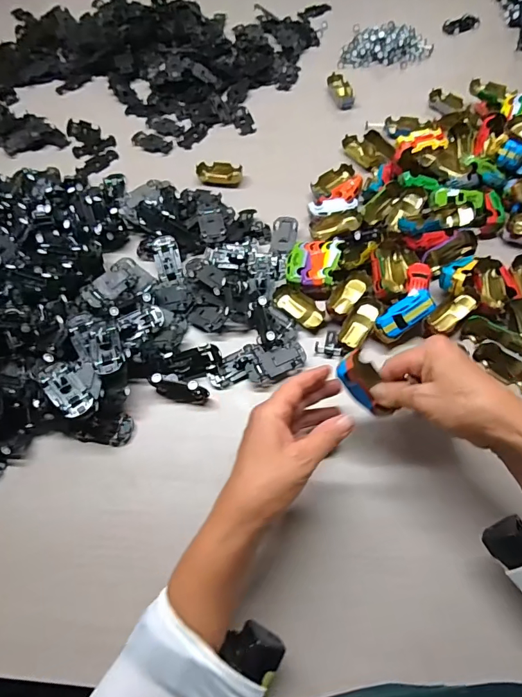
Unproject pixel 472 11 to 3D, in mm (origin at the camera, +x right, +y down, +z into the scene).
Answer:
(376, -597, 736)

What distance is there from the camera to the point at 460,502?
37.4 centimetres

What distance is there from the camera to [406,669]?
312 millimetres

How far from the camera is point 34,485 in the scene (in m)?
0.432

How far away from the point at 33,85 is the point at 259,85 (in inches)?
15.44

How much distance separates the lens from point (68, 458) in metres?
0.431

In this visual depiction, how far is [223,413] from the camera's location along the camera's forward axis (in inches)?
17.40

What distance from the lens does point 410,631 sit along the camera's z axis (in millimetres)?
327

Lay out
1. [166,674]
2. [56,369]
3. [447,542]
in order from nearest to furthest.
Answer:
[166,674] → [447,542] → [56,369]

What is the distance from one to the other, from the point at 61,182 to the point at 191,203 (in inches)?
7.51

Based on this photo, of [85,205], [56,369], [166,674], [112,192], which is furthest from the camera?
[112,192]

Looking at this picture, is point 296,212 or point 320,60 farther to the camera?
point 320,60

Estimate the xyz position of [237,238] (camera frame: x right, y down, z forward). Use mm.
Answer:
(-28, -137, 523)

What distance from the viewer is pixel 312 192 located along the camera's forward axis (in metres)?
0.557

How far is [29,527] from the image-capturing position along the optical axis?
43.9 cm

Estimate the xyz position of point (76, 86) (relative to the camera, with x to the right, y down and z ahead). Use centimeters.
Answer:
(-31.4, -44.7, 73.8)

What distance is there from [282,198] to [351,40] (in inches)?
14.64

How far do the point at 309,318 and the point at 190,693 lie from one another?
13.64 inches

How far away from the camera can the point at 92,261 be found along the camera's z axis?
51.5cm

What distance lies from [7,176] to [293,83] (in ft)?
1.518

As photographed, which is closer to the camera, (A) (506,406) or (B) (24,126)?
(A) (506,406)

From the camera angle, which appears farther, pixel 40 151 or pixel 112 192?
pixel 40 151

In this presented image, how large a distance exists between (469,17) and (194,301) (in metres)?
0.710
